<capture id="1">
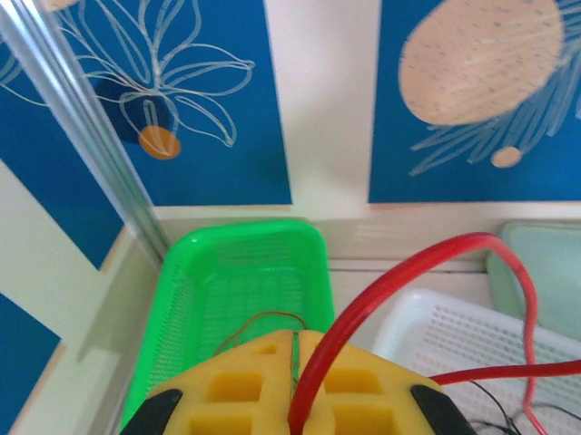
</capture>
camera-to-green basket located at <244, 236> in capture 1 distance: 61.9 cm
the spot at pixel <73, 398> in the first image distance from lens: 48.9 cm
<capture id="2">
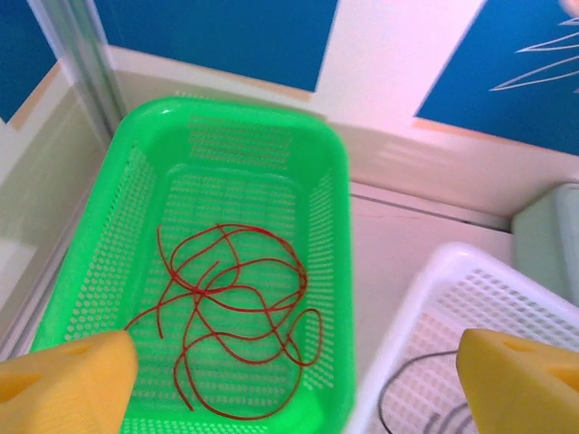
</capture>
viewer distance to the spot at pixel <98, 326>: 34.9 cm
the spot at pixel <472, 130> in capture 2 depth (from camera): 43.0 cm
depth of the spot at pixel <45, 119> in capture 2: 39.3 cm
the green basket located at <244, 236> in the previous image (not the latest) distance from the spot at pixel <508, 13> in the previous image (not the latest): 46.7 cm
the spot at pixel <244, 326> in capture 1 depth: 58.6 cm
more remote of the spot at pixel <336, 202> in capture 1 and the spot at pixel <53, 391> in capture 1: the spot at pixel <336, 202> in capture 1
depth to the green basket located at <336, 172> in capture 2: 41.3 cm
